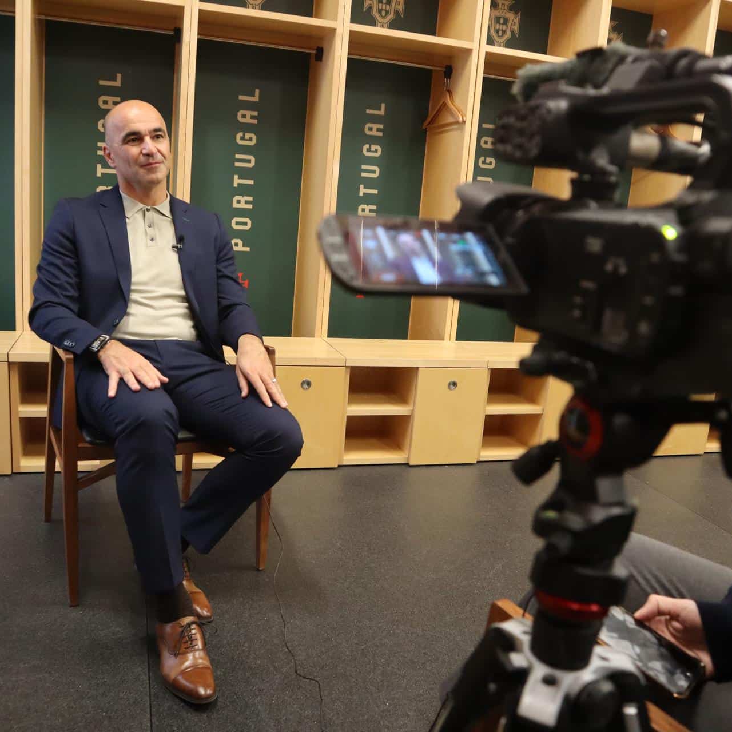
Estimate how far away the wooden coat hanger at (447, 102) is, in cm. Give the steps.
Opposite edges: (445, 65), (445, 129)
Physical size: about 29.7 cm
Size in the image = 129 - 65 = 64 px
Focal length: about 750 px
Distance = focal length * physical size / size in the image = 750 * 29.7 / 64 = 348.0 cm
